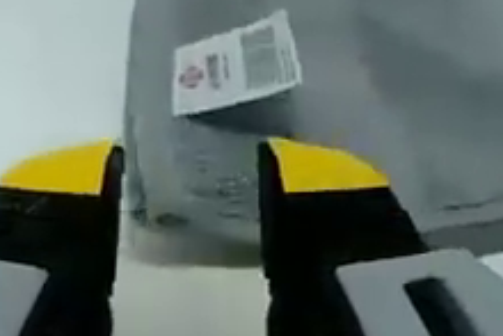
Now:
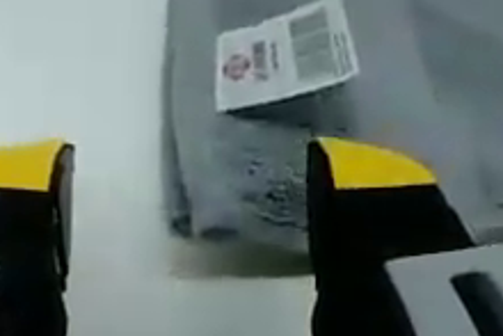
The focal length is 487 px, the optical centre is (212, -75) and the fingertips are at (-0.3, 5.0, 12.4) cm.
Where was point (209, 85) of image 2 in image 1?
[166, 93]
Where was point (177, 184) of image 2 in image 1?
[136, 180]
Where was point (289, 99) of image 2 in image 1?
[237, 105]
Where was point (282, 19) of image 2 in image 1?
[233, 34]
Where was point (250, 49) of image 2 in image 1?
[204, 61]
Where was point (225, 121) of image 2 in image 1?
[182, 125]
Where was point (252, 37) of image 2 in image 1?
[206, 50]
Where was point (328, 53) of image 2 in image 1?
[274, 65]
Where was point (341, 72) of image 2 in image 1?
[286, 81]
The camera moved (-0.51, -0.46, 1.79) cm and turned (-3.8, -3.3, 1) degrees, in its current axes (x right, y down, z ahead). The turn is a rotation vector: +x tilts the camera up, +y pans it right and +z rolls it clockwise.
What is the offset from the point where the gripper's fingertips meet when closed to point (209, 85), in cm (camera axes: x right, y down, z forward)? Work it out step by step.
In image 1: (166, 93)
Lens distortion: small
With the camera's turn undone = (166, 93) rotated by (3.8, 3.3, -1) degrees = (197, 58)
Disparity in y = 58 - 85 = -27 px
Pixels from centre = 58 - (-75) = 133 px
Depth = (focal length × move down - pixels from centre × move ahead) / disparity = (487 × (-0.46) - 133 × 1.79) / (-27) = (-224.02 - 238.07) / (-27) = -462.09 / (-27) = 17.1 cm
Right of the camera ≈ -0.1 cm
Down from the camera ≈ 5.9 cm
From the fingertips = (right, down, depth) - fingertips = (-0.1, 5.9, 17.1) - (-0.3, 5.0, 12.4) = (0.2, 0.9, 4.7) cm
If I closed now, would that point be between the fingertips? no
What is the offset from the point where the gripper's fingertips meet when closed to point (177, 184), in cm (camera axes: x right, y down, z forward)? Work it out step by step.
In image 1: (136, 180)
Lens distortion: noticeable, but triangulation still works here
With the camera's turn undone = (136, 180) rotated by (3.8, 3.3, -1) degrees = (170, 140)
Disparity in y = 140 - 184 = -44 px
Pixels from centre = 140 - (-75) = 215 px
Depth = (focal length × move down - pixels from centre × move ahead) / disparity = (487 × (-0.46) - 215 × 1.79) / (-44) = (-224.02 - 384.85) / (-44) = -608.87 / (-44) = 13.8 cm
Right of the camera ≈ -1.1 cm
Down from the camera ≈ 8.2 cm
From the fingertips = (right, down, depth) - fingertips = (-1.1, 8.2, 13.8) - (-0.3, 5.0, 12.4) = (-0.8, 3.2, 1.4) cm
If I closed now, would that point be between the fingertips? no
